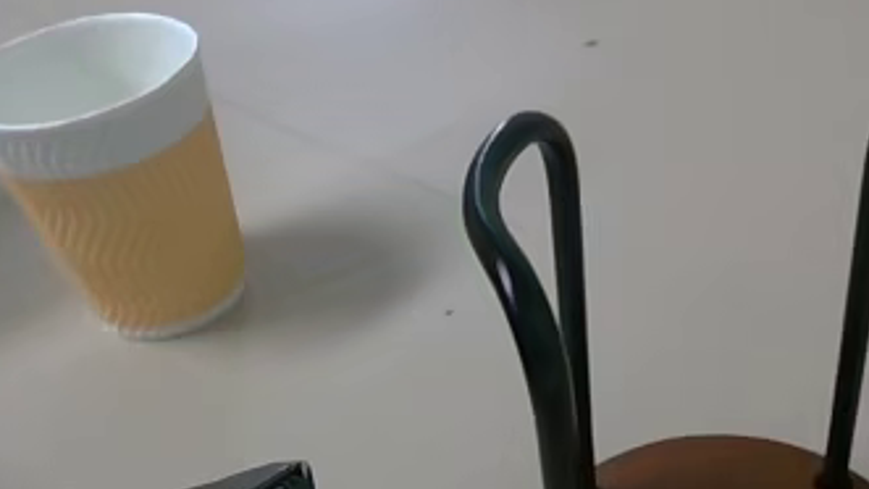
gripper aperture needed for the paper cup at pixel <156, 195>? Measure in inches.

2.4

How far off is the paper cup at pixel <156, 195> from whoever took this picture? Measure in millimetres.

311

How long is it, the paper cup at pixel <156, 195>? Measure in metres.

0.103

